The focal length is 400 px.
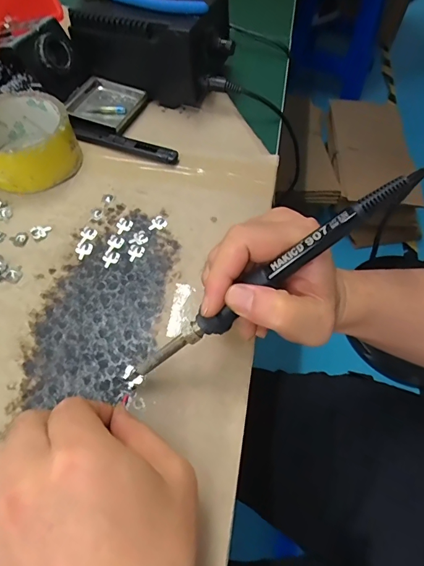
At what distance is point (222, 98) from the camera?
44.0 centimetres

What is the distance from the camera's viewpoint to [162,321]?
1.006 feet

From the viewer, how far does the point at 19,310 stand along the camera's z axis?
12.18 inches

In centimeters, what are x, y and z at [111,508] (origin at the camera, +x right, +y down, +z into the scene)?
(-4.0, 9.1, 17.2)

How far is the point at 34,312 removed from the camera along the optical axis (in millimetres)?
309

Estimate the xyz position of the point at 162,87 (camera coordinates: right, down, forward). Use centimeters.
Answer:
(-5.3, -21.0, 41.9)

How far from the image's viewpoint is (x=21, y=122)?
1.292 feet

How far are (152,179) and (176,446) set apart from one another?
0.764 ft

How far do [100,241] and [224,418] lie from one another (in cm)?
17.6

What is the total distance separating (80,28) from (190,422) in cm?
38.9

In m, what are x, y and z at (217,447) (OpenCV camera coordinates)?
(0.004, 0.103, 0.263)

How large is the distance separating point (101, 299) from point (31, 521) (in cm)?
16.8

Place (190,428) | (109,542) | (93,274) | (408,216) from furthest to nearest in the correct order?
(408,216) → (93,274) → (190,428) → (109,542)

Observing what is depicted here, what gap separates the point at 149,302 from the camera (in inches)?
12.42

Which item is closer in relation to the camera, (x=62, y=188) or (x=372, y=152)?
(x=62, y=188)

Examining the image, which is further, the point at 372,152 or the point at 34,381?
the point at 372,152

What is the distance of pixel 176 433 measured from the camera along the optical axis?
0.879 ft

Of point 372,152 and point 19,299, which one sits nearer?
point 19,299

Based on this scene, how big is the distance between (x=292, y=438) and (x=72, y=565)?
31.5 cm

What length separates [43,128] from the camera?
0.400m

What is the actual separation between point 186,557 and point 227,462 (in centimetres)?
7.7

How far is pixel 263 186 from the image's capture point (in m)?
0.369

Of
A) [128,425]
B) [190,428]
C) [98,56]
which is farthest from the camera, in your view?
[98,56]
